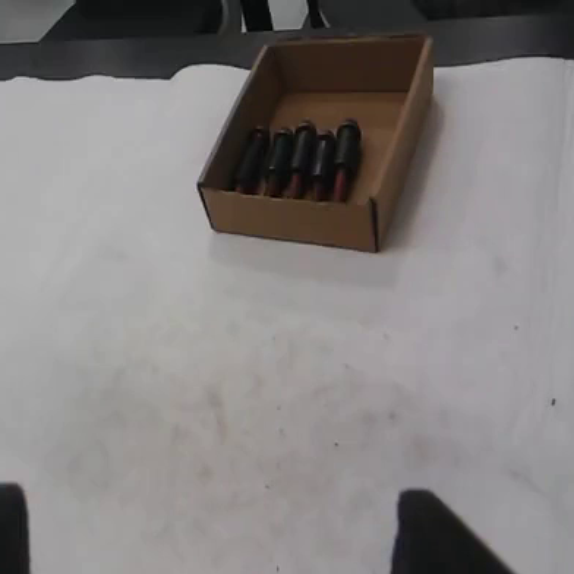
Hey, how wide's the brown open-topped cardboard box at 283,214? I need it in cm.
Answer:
13.9 cm or so.
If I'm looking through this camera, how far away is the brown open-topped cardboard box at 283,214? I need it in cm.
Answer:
About 46.6 cm from the camera.
